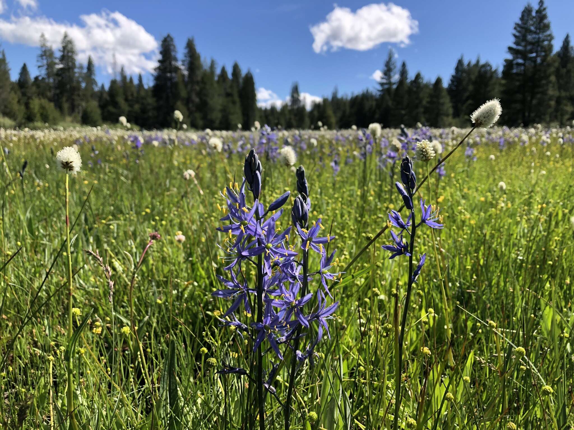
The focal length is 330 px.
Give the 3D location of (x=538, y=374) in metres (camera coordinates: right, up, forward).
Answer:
(0.75, -0.48, 0.99)

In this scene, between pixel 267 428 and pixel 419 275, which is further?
pixel 419 275

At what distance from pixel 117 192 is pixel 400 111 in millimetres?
48640

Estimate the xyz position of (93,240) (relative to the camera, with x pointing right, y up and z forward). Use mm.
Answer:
(-1687, -219, 2891)

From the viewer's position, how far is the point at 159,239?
107 inches

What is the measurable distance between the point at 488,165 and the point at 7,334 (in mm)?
7387

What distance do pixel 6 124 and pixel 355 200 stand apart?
35.1 meters

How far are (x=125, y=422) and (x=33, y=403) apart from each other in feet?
1.10

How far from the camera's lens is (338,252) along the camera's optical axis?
2.54m

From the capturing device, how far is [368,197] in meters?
4.04

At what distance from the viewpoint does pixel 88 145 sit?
8.27 metres

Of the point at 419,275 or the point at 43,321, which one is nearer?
the point at 43,321

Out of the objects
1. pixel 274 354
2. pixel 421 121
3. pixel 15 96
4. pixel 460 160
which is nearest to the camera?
pixel 274 354

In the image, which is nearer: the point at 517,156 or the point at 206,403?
the point at 206,403

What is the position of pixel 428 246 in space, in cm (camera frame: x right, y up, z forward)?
(119, -26, 279)

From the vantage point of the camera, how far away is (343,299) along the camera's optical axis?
1884 millimetres

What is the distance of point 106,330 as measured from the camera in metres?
1.27

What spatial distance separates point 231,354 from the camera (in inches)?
53.6

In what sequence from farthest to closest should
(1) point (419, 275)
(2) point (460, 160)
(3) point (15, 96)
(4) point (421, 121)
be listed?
(3) point (15, 96)
(4) point (421, 121)
(2) point (460, 160)
(1) point (419, 275)

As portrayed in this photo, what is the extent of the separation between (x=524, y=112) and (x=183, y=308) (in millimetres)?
42726

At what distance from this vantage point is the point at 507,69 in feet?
115

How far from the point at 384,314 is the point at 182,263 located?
148 centimetres

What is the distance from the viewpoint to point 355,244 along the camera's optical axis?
271 cm
